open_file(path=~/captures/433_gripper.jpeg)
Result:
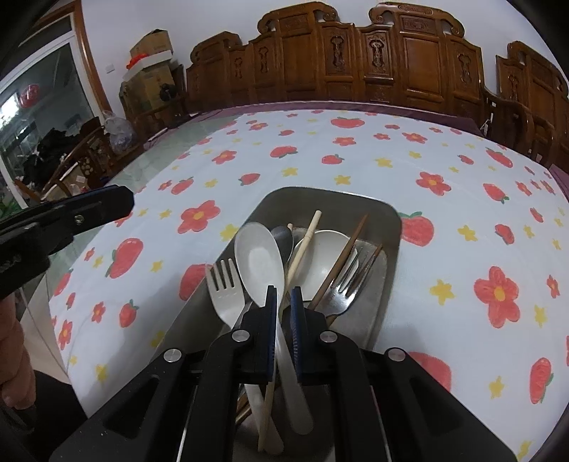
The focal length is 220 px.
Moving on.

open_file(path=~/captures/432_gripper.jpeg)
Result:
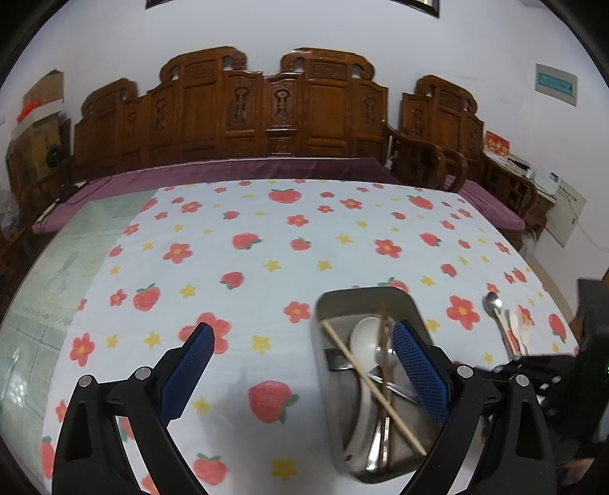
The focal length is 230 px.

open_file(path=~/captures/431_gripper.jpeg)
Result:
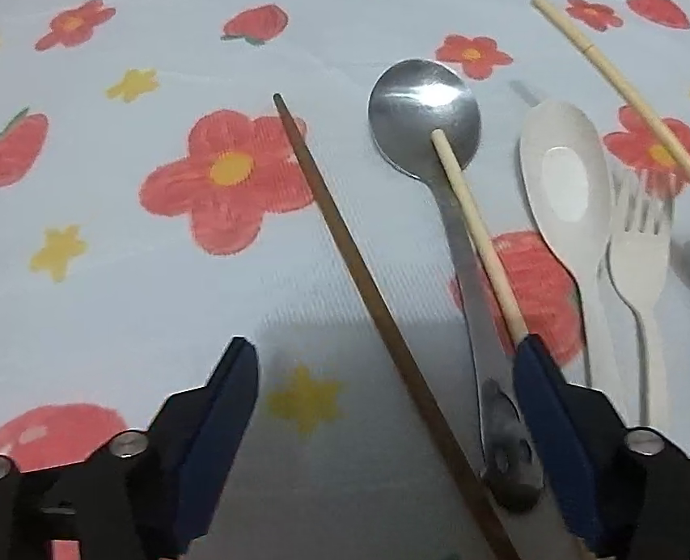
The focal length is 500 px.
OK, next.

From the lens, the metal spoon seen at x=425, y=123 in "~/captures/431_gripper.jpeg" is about 17.2cm away.
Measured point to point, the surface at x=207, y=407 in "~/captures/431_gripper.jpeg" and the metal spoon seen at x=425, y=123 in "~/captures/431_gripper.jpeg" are 12.7cm apart.
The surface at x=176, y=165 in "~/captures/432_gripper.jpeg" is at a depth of 106.1cm.
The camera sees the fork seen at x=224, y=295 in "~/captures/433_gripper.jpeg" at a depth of 15.3cm.
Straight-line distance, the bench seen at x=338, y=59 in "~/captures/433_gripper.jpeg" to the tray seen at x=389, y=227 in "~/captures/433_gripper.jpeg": 121.7cm.
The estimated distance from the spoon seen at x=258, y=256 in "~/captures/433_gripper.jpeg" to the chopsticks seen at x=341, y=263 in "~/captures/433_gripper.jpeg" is 6.5cm.
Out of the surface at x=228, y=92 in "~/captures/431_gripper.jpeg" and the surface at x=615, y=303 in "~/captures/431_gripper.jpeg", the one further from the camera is the surface at x=228, y=92 in "~/captures/431_gripper.jpeg".
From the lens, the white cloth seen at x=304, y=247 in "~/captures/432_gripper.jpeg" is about 40.7cm away.
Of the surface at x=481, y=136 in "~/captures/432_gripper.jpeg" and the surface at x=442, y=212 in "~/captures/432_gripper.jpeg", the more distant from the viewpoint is the surface at x=481, y=136 in "~/captures/432_gripper.jpeg".
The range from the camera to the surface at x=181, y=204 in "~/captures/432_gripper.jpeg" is 51.2cm.
